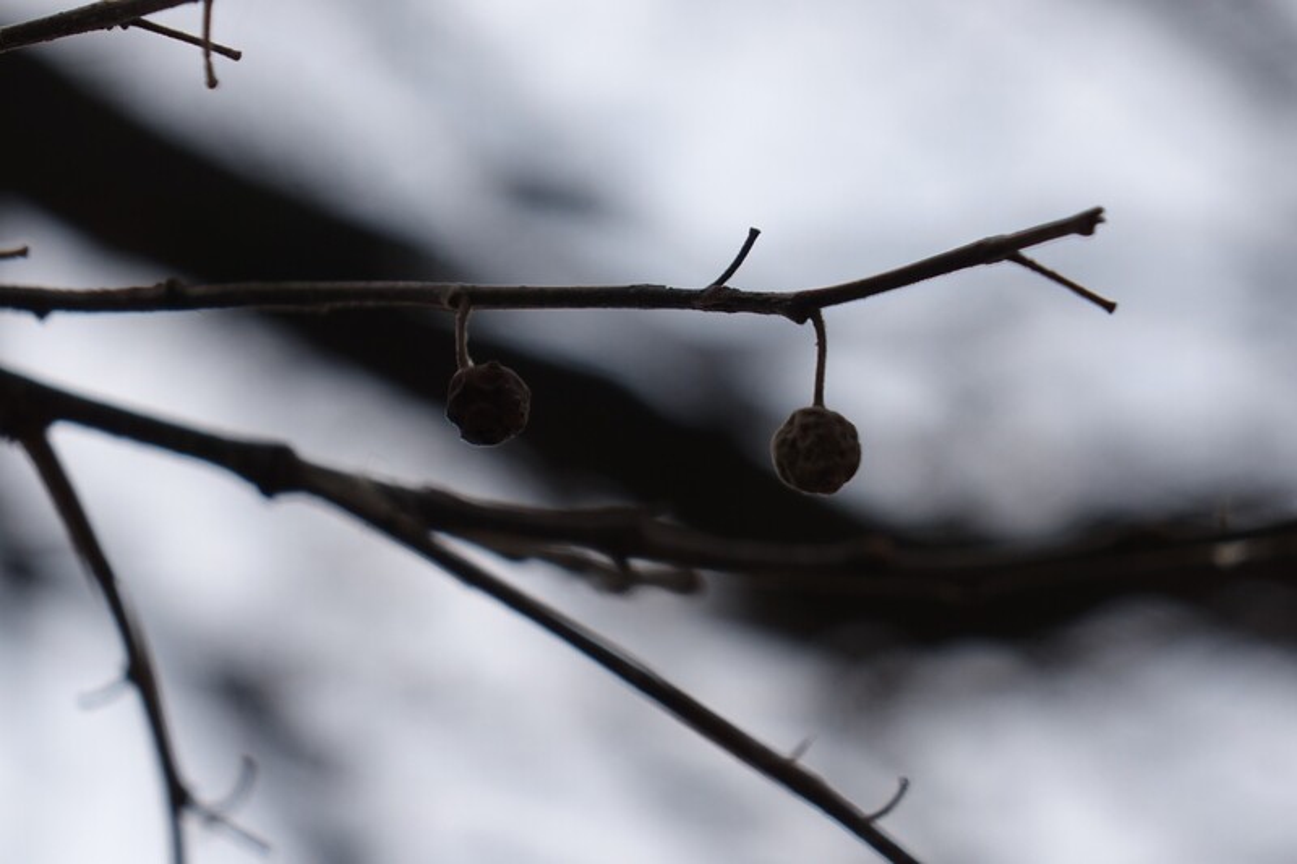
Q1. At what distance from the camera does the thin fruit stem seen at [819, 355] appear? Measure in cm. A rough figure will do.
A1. 20 centimeters

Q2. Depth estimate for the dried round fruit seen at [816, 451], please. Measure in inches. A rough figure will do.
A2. 8 inches

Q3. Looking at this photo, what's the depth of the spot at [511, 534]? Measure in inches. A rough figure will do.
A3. 8 inches

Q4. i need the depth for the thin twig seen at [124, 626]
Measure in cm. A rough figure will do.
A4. 22 centimeters

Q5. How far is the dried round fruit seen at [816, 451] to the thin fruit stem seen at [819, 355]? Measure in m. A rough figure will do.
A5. 0.01 meters

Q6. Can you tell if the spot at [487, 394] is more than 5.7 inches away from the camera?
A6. Yes

